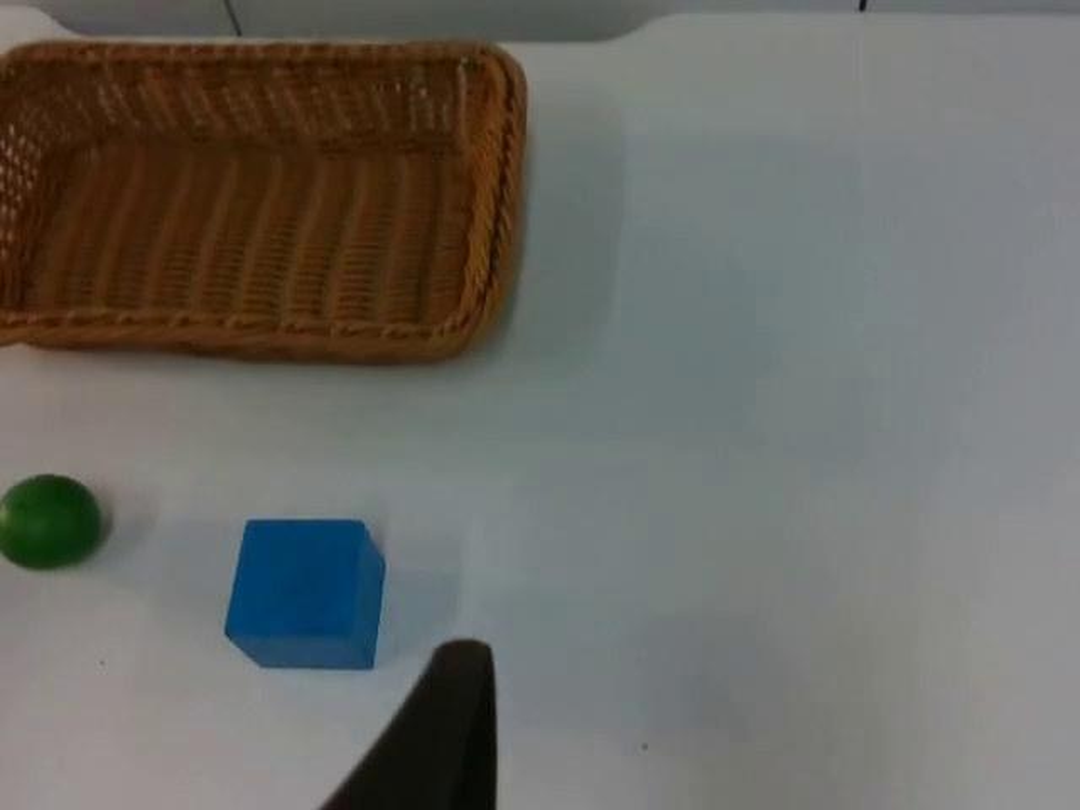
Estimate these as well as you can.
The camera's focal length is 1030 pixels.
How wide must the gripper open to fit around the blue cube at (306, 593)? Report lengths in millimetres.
63

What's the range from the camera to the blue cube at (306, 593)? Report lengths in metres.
0.40

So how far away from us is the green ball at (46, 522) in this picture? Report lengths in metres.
0.44

